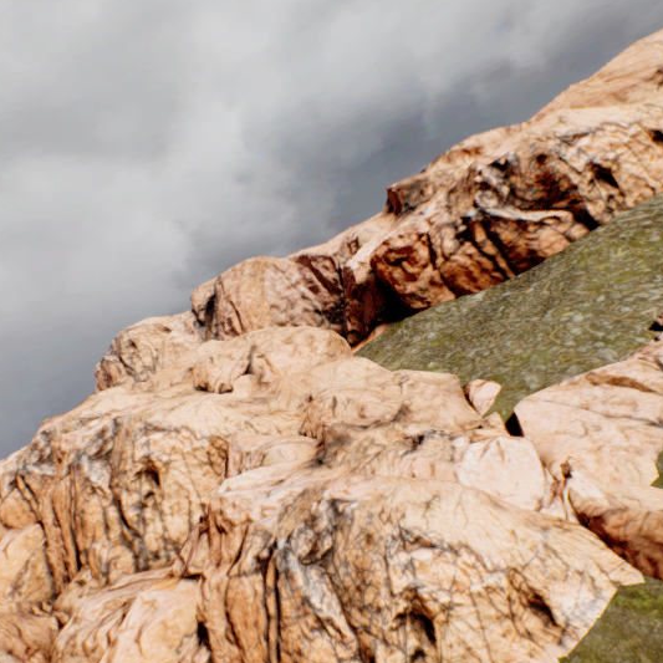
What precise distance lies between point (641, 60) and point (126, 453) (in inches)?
3113

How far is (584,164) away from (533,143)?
580 centimetres

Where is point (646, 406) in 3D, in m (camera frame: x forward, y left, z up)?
(22.10, -16.80, -4.07)

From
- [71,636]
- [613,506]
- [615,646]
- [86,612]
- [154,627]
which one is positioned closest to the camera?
[615,646]

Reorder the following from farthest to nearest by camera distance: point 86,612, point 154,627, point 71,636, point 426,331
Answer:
1. point 426,331
2. point 86,612
3. point 71,636
4. point 154,627

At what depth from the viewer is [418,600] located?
1400 centimetres

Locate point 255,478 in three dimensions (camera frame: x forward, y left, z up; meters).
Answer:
(26.79, 5.29, -10.20)

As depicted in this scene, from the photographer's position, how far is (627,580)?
14.9 m

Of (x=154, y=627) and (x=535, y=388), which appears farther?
(x=535, y=388)

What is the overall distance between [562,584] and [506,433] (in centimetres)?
865

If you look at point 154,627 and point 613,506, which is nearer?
point 613,506

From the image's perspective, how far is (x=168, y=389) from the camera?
53423 mm

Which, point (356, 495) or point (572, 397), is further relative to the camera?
point (572, 397)

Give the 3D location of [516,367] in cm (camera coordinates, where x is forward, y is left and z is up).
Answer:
(3093, -1399, -283)

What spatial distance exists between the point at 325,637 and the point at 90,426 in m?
42.0

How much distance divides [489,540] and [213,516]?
13948mm

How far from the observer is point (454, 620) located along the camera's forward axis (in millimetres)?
13737

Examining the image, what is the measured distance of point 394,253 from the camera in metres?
56.1

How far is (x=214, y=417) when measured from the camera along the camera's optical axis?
35675 millimetres

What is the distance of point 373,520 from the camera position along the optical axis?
51.1 feet

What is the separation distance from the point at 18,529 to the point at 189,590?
34674mm

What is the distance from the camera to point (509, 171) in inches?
1908

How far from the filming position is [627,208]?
45737mm
